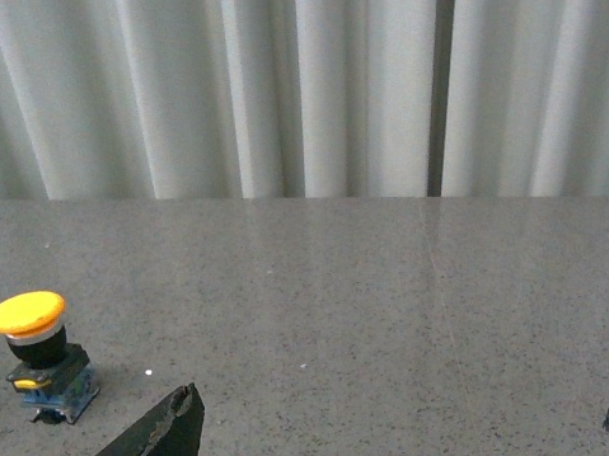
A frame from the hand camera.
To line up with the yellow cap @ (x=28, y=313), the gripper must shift left.
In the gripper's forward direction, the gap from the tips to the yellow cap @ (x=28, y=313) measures 164 millimeters.
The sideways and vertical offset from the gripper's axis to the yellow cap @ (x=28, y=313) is 192 millimeters to the left and 88 millimeters down.
